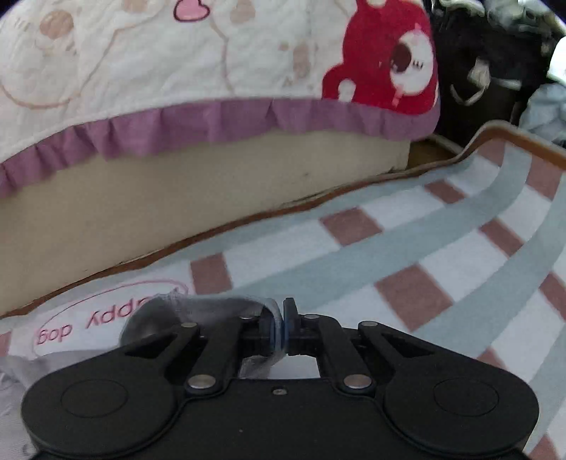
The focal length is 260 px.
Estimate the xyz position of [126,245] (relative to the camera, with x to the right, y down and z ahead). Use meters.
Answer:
(-0.211, -0.004, 0.328)

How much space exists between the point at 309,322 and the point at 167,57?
0.896 ft

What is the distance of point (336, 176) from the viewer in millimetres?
397

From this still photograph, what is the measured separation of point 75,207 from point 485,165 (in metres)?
0.70

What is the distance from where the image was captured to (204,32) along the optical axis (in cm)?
19.8

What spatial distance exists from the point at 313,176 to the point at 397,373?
35.3 centimetres

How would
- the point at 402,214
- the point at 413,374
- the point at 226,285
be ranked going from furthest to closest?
the point at 402,214 > the point at 226,285 > the point at 413,374

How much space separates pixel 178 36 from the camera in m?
0.19

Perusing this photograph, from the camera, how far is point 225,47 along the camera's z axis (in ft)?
0.71

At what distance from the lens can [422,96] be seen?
0.32 metres

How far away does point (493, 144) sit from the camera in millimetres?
357

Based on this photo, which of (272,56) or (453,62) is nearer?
(272,56)

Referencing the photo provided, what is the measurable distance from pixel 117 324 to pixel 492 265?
0.47 m

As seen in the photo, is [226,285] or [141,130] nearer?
[141,130]

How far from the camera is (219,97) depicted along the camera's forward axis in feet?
0.78

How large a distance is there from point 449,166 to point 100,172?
61.0 cm

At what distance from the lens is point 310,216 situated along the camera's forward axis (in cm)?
37.2

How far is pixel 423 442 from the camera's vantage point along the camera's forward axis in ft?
0.11

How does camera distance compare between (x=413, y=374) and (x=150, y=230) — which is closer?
(x=413, y=374)

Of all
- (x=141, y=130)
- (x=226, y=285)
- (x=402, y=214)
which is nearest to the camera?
(x=141, y=130)

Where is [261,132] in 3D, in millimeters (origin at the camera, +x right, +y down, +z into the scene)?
(-19, -133, 285)

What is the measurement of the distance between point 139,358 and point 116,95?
265 millimetres

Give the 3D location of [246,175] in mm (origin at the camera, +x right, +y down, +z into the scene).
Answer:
(-42, -96, 341)
